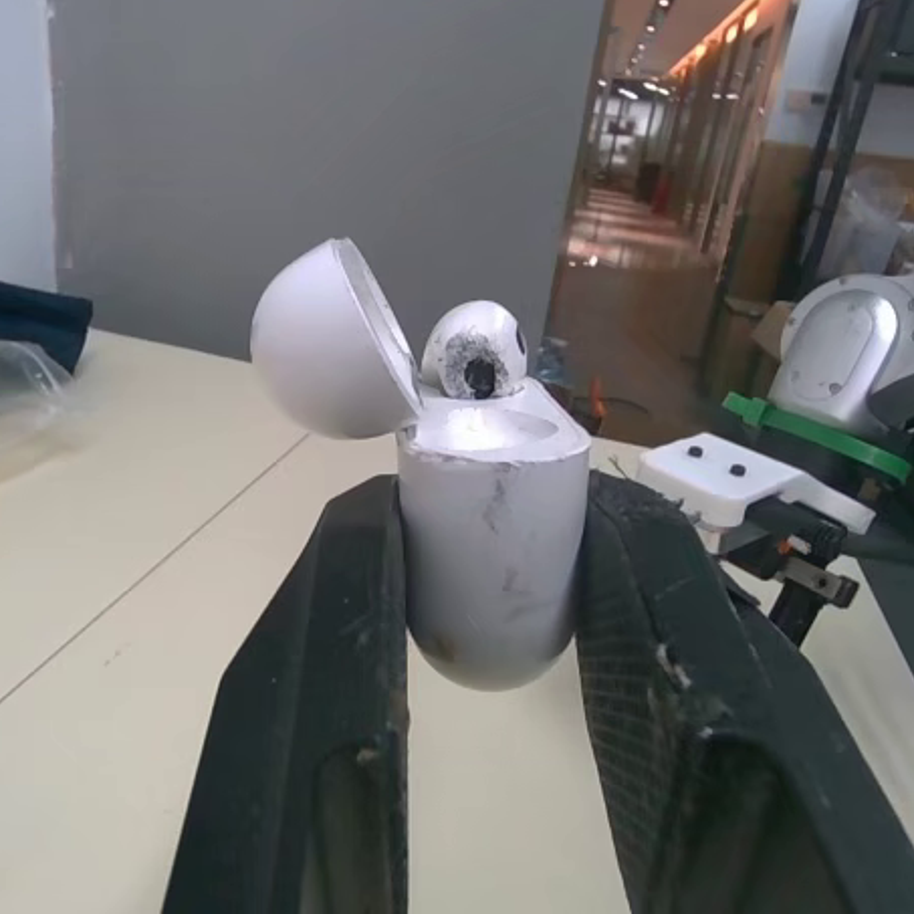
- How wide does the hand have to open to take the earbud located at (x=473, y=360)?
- 1.1 cm
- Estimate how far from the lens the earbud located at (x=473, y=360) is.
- 8.7 cm
